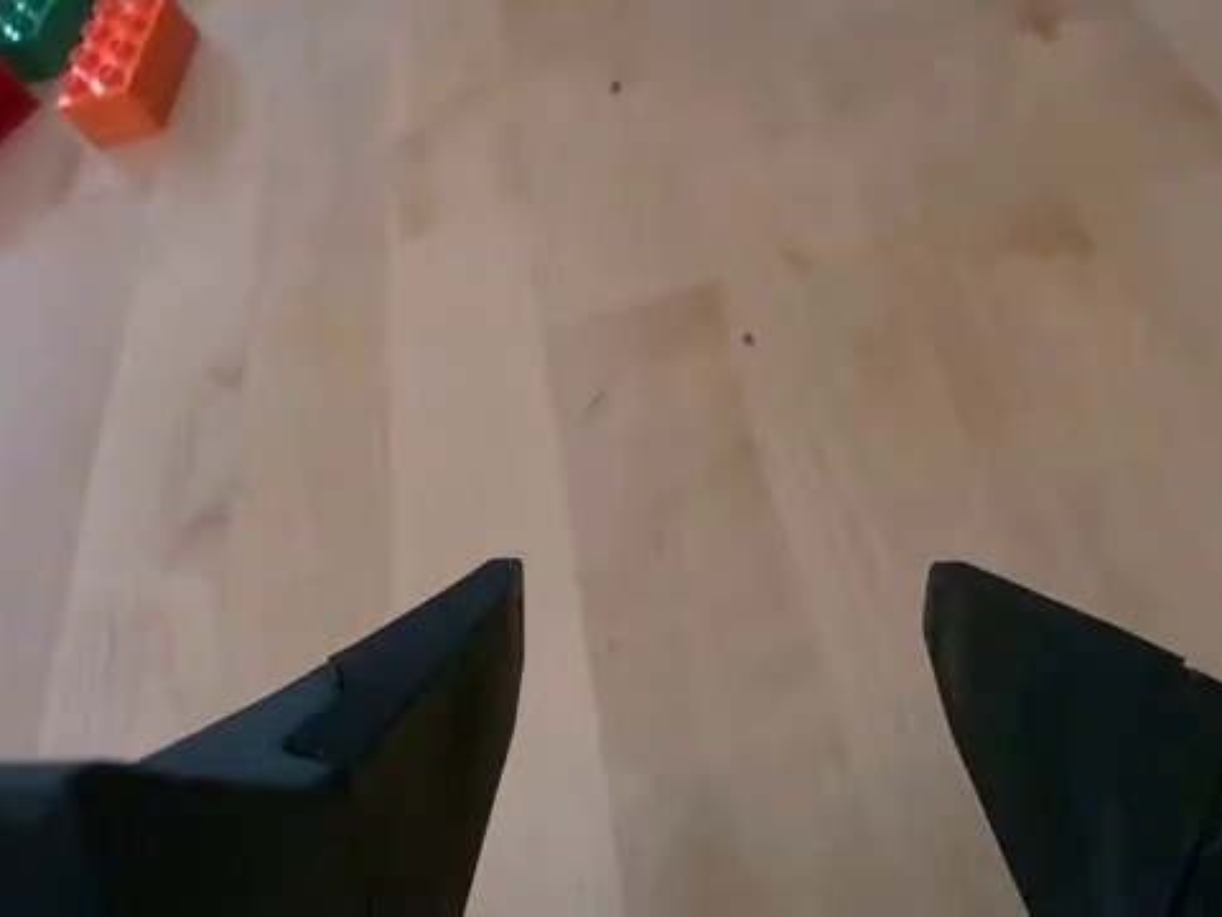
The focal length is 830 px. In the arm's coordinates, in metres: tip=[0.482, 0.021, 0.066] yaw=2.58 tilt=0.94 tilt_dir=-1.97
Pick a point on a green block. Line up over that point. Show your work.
Green block: at (29, 39)
Going straight down, the gripper lands at: (781, 739)
Gap right in the image: about -0.285 m
Gap up in the image: about 0.291 m
Image right, in the arm's axes = (cos(yaw), sin(yaw)) = (cos(2.58), sin(2.58)) = (-0.846, 0.533)
Image up, in the arm's axes = (-sin(yaw), cos(yaw)) = (-0.533, -0.846)
Move = gap right * image right + gap up * image up = -0.285 * (-0.846, 0.533) + 0.291 * (-0.533, -0.846) = (0.086, -0.398) m
Target = tip + move = (0.482, 0.021) + (0.086, -0.398) = (0.568, -0.377) m
Distance to move = sqrt(0.086^2 + (-0.398)^2) = 0.407 m
Already lined up (within 0.02 m)? 0.407 >= 0.02, so no
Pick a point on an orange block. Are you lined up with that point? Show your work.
Orange block: at (131, 54)
Going straight down, the gripper lands at: (781, 739)
Gap right in the image: about -0.223 m
Gap up in the image: about 0.259 m
Image right, in the arm's axes = (cos(yaw), sin(yaw)) = (cos(2.58), sin(2.58)) = (-0.846, 0.533)
Image up, in the arm's axes = (-sin(yaw), cos(yaw)) = (-0.533, -0.846)
Move = gap right * image right + gap up * image up = -0.223 * (-0.846, 0.533) + 0.259 * (-0.533, -0.846) = (0.051, -0.338) m
Target = tip + move = (0.482, 0.021) + (0.051, -0.338) = (0.533, -0.317) m
Distance to move = sqrt(0.051^2 + (-0.338)^2) = 0.342 m
Lined up (within 0.02 m)? 0.342 >= 0.02, so no
